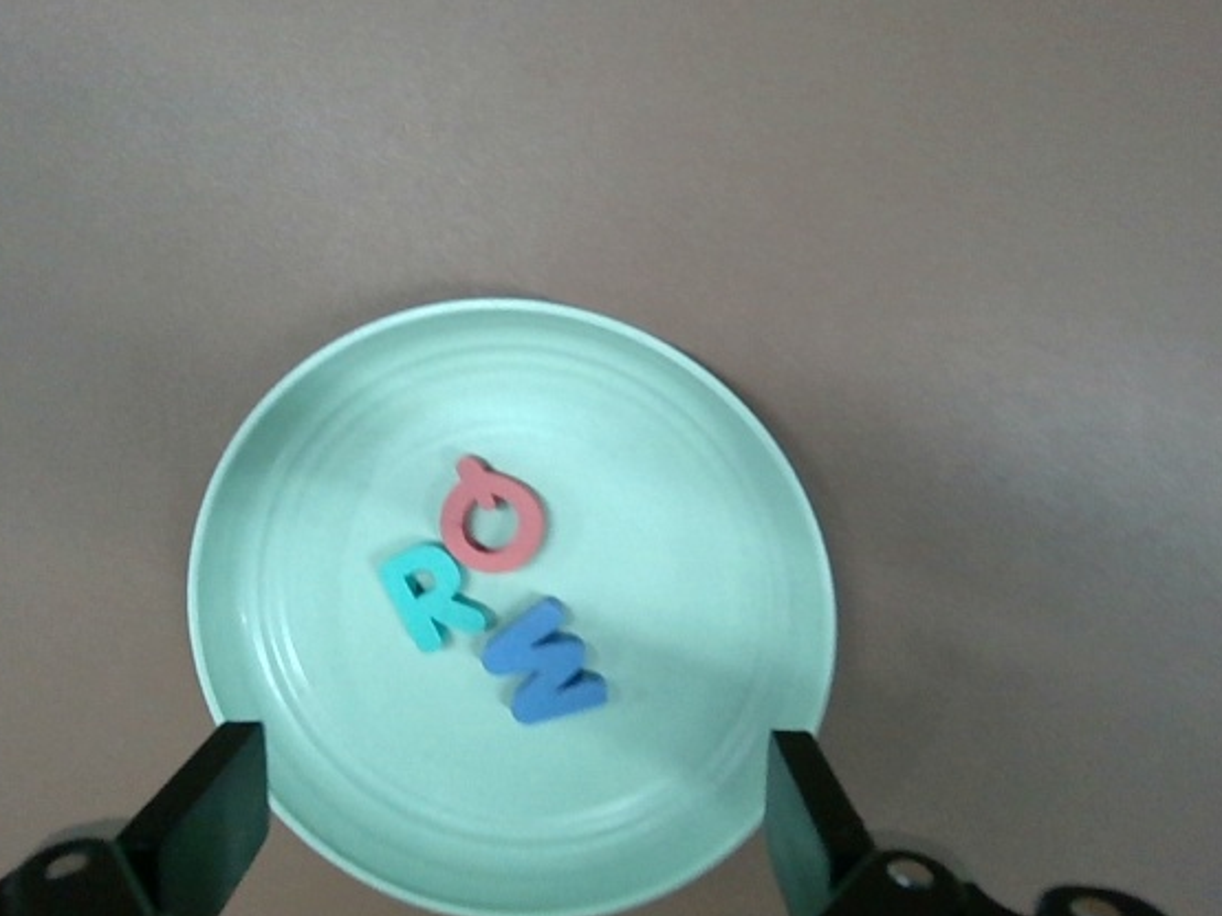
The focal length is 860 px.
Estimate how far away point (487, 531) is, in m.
0.278
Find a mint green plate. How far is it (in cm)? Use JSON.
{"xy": [681, 555], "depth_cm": 27.2}
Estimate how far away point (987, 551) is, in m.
0.269
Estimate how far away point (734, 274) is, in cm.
26.2
